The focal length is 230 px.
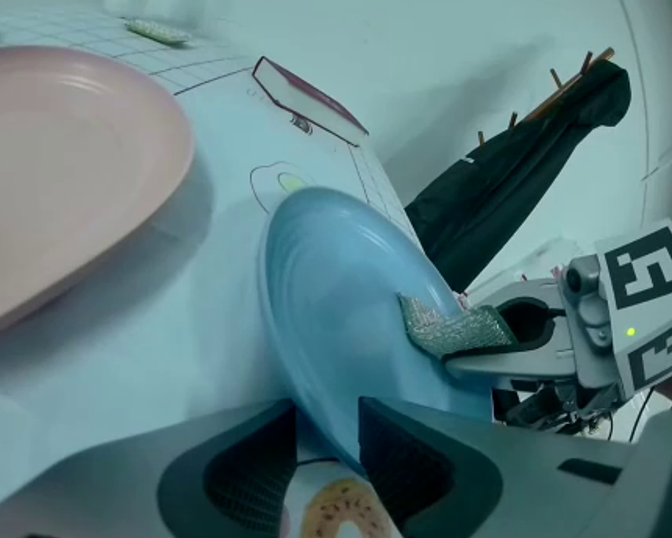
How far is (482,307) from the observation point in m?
0.151

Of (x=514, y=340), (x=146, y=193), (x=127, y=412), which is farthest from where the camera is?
(x=514, y=340)

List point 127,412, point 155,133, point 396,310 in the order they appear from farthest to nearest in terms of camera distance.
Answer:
1. point 396,310
2. point 155,133
3. point 127,412

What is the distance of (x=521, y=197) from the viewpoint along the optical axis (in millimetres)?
623

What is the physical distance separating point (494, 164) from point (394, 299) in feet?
2.126

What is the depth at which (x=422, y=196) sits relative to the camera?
0.745m

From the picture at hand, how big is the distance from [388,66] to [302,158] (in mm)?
658

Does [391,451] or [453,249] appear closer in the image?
[391,451]

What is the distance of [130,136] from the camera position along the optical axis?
118mm

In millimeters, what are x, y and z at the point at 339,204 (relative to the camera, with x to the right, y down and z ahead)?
(4, -60, 213)

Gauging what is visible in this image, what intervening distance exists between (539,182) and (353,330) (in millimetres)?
829

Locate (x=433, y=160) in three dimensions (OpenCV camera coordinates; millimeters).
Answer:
(400, -450, 893)

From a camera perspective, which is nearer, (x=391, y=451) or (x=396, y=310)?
(x=391, y=451)

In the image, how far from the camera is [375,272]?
0.736ft

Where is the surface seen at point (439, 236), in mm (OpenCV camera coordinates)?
(319, -101, 693)

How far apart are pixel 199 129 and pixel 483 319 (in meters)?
0.293

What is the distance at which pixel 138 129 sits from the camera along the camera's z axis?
0.404ft

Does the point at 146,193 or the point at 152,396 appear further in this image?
the point at 146,193

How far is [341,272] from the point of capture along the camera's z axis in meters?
0.189

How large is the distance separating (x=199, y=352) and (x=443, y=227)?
2.385 ft

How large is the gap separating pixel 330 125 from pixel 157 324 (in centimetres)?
53.4

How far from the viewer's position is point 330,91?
69.5 cm

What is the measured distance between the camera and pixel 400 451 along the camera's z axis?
62 millimetres
